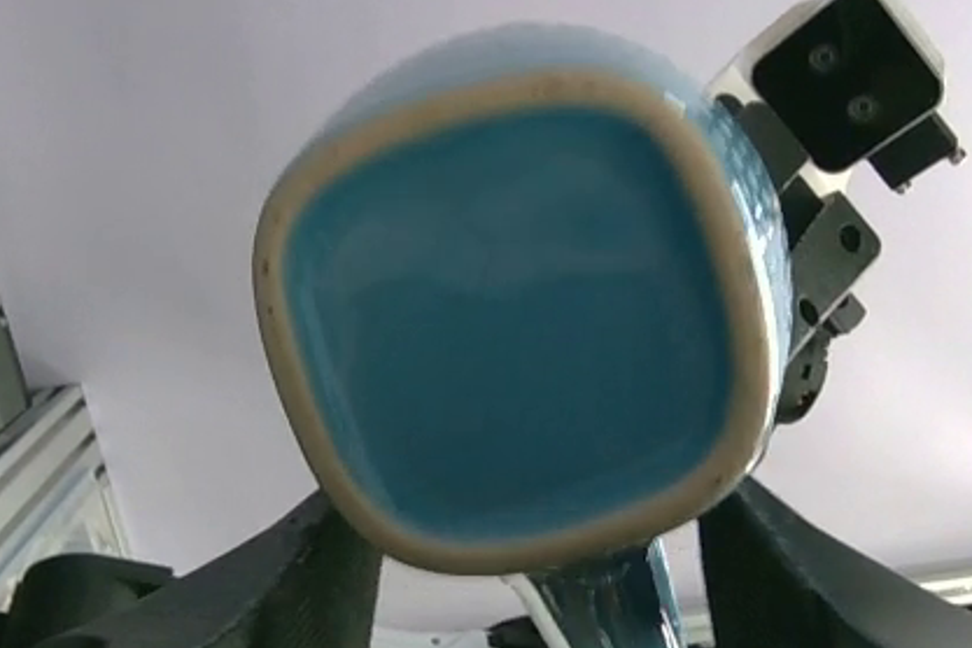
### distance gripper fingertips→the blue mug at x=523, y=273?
6.4 cm

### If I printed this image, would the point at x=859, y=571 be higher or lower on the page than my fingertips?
lower

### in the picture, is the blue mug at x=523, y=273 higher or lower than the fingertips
higher

